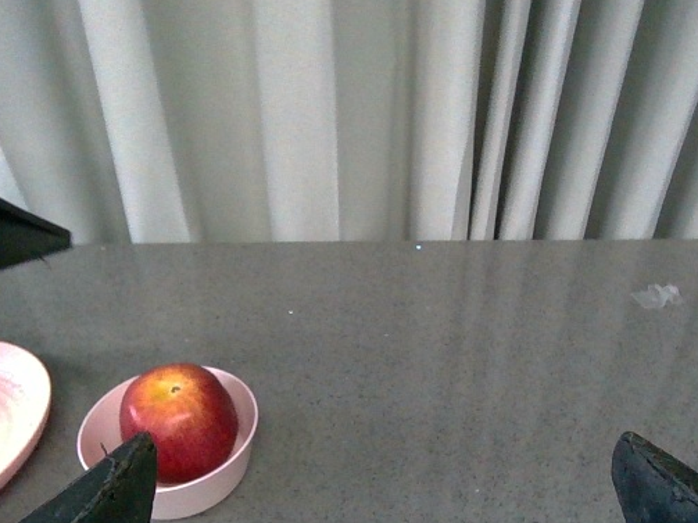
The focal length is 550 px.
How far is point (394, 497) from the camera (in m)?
0.376
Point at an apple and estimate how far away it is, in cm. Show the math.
Location: (176, 401)
Endpoints: (143, 373), (215, 468)
Span in the image = √((215 - 143)² + (468 - 373)²) = 119 px
Real span ≈ 8.0 cm
Distance from the camera = focal length × real span / span in the image = 550 × 8.0 / 119 = 37.0 cm
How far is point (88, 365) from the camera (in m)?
0.505
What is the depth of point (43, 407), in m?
0.426
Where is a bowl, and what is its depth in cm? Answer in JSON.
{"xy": [176, 501], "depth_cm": 34.5}
